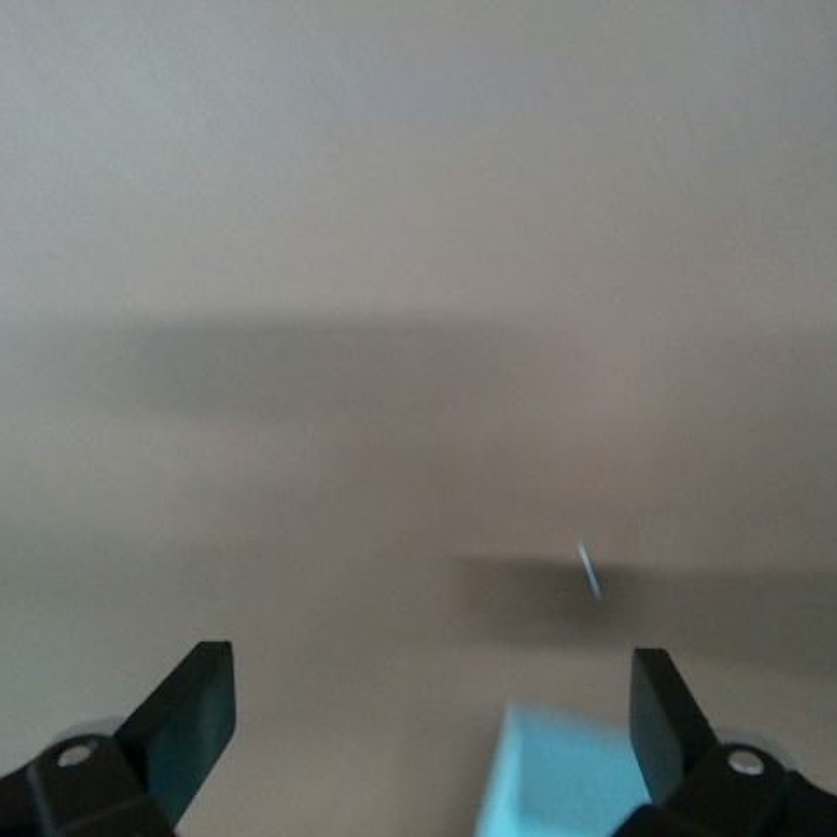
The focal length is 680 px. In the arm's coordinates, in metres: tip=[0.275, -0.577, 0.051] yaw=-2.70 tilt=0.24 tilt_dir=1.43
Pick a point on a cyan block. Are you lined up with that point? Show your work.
Cyan block: at (565, 776)
Where the gripper would land: (468, 566)
Offset right in the picture ≈ 0.033 m
Offset up in the picture ≈ -0.061 m
Picture right, in the arm's axes = (cos(yaw), sin(yaw)) = (cos(-2.70), sin(-2.70)) = (-0.904, -0.427)
Picture up, in the arm's axes = (-sin(yaw), cos(yaw)) = (0.427, -0.904)
Move = offset right × picture right + offset up × picture up = 0.033 × (-0.904, -0.427) + (-0.061) × (0.427, -0.904) = (-0.056, 0.041) m
Goal = tip + move = (0.275, -0.577) + (-0.056, 0.041) = (0.219, -0.536) m
Length of the move = √((-0.056)² + 0.041²) = 0.069 m
Lined up (within 0.02 m)? 0.069 ≥ 0.02, so no
